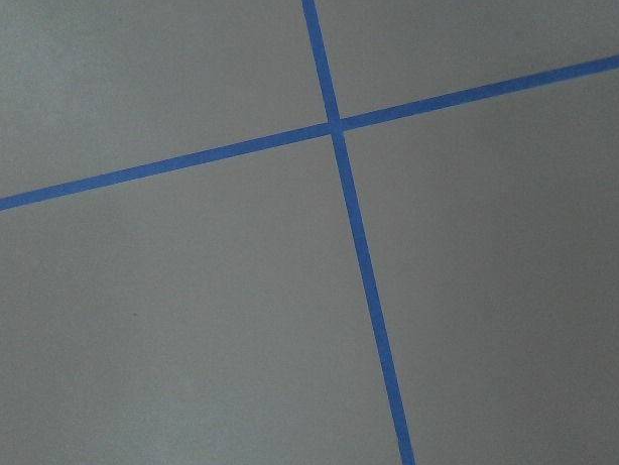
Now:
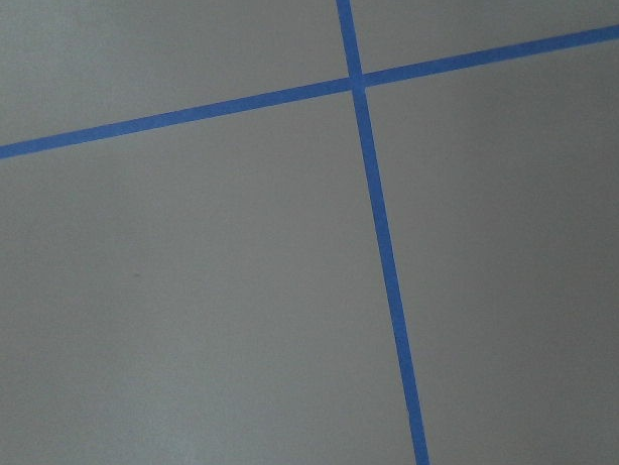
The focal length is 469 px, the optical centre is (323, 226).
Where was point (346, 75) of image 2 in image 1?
[325, 120]
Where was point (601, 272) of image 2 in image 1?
[573, 296]
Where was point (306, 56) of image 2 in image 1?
[288, 105]
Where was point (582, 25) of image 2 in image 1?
[541, 67]
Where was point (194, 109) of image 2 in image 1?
[184, 157]
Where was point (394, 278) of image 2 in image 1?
[378, 309]
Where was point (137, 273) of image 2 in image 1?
[135, 313]
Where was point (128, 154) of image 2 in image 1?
[124, 201]
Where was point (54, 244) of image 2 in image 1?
[57, 288]
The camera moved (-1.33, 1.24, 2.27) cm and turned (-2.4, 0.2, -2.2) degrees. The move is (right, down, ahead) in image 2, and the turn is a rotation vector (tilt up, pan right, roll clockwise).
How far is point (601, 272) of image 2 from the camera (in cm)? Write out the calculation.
In image 1: (573, 296)
Lens distortion: small
Corrected for the turn = (573, 296) rotated by (2.4, -0.2, 2.2) degrees = (567, 285)
Shift in x = 567 - 601 = -34 px
Pixels from centre = 567 - 323 = 244 px
Depth = (focal length * move right - pixels from centre * move ahead) / shift = (469 * (-1.33) - 244 * 2.27) / (-34) = (-623.77 - 553.88) / (-34) = -1177.65 / (-34) = 34.6 cm
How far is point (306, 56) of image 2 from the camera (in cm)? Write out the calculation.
In image 1: (288, 105)
Lens distortion: small
Corrected for the turn = (288, 105) rotated by (2.4, -0.2, 2.2) degrees = (291, 82)
Shift in y = 82 - 56 = 26 px
Pixels from centre = 82 - 226 = -144 px
Depth = (focal length * move down - pixels from centre * move ahead) / shift = (469 * 1.24 - (-144) * 2.27) / 26 = (581.56 - (-326.88)) / 26 = 908.44 / 26 = 34.9 cm
